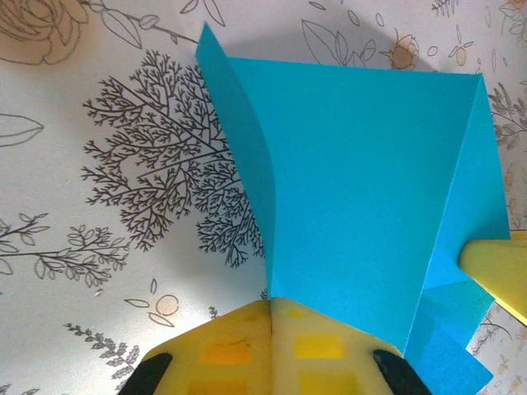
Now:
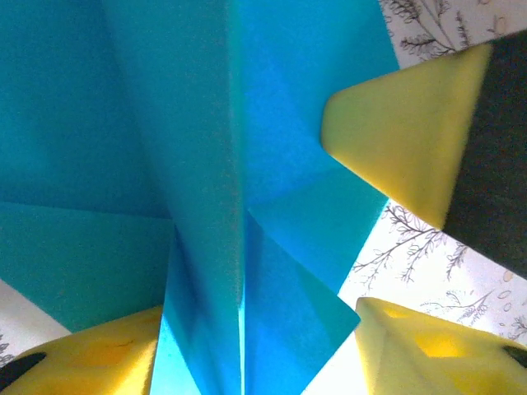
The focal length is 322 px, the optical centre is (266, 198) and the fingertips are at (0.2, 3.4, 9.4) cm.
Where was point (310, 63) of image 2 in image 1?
[462, 220]
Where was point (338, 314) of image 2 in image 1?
[474, 371]
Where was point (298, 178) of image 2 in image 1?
[443, 280]
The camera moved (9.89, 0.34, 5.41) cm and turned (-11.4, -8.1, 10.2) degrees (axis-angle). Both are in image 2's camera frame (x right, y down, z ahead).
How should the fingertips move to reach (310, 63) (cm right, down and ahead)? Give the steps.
Match in image 1: (462, 220)
Lens distortion: small
Without the rotation = (462, 220) rotated by (11.4, 8.1, -10.2) degrees = (530, 111)
Shift in x = 530 - 310 = 220 px
Pixels from centre = 530 - 266 = 264 px
Depth = (focal length * move right - pixels from centre * move ahead) / shift = (322 * 9.89 - 264 * 5.41) / 220 = (3184.58 - 1428.24) / 220 = 1756.34 / 220 = 8.0 cm
Right of the camera = (x - centre x) * depth / focal length = (310 - 266) * 8.0 / 322 = 1.1 cm
Down from the camera = (y - centre y) * depth / focal length = (63 - 198) * 8.0 / 322 = -3.4 cm
Offset = (right, down, depth) - fingertips = (1.1, -3.4, 8.0) - (0.2, 3.4, 9.4) = (0.9, -6.8, -1.4) cm
Is that point where the fingertips would close? no
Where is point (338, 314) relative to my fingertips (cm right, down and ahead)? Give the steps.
Match in image 1: (474, 371)
Lens distortion: small
Without the rotation = (474, 371) rotated by (11.4, 8.1, -10.2) degrees = (550, 266)
Shift in x = 550 - 338 = 212 px
Pixels from centre = 550 - 266 = 284 px
Depth = (focal length * move right - pixels from centre * move ahead) / shift = (322 * 9.89 - 284 * 5.41) / 212 = (3184.58 - 1536.44) / 212 = 1648.14 / 212 = 7.8 cm
Right of the camera = (x - centre x) * depth / focal length = (338 - 266) * 7.8 / 322 = 1.7 cm
Down from the camera = (y - centre y) * depth / focal length = (314 - 198) * 7.8 / 322 = 2.8 cm
Offset = (right, down, depth) - fingertips = (1.7, 2.8, 7.8) - (0.2, 3.4, 9.4) = (1.5, -0.6, -1.6) cm
Is that point where the fingertips would close? maybe
